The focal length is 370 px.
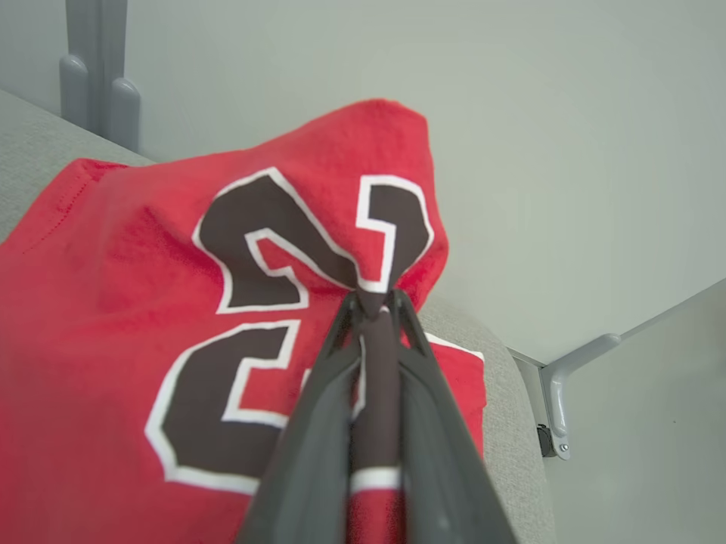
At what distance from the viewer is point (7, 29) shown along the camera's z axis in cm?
43.5

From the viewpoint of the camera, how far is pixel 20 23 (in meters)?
0.426

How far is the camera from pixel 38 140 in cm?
24.1

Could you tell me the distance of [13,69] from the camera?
0.470 m

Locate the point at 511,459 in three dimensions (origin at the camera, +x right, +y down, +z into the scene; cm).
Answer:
(11.6, 14.7, 29.1)

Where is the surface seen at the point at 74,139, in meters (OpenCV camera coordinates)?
(-0.207, -0.095, 0.259)

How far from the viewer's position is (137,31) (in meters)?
0.389

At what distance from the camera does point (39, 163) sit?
0.749 ft

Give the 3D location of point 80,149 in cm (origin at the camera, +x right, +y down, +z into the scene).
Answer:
(-19.9, -8.6, 25.5)

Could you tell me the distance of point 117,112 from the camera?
0.499 metres

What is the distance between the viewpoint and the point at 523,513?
0.892 ft

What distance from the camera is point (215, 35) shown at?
0.379 m
